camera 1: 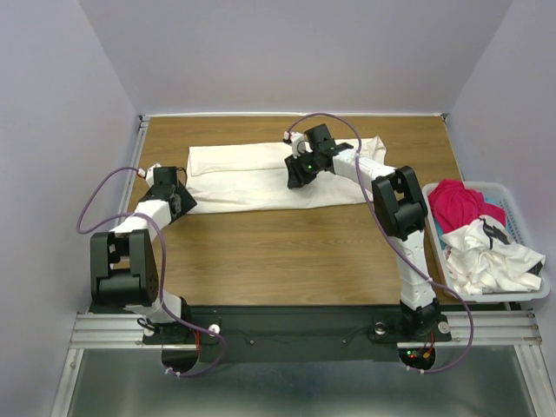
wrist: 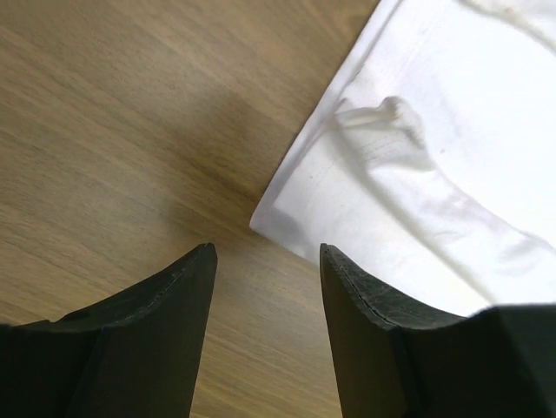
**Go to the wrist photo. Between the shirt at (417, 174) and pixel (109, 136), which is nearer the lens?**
pixel (109, 136)

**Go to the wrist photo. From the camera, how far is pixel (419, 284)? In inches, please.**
7.8 in

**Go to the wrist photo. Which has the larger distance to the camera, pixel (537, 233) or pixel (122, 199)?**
pixel (537, 233)

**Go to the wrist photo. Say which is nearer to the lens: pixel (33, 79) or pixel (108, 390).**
pixel (108, 390)

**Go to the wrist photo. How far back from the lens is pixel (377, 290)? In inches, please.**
3.6 in

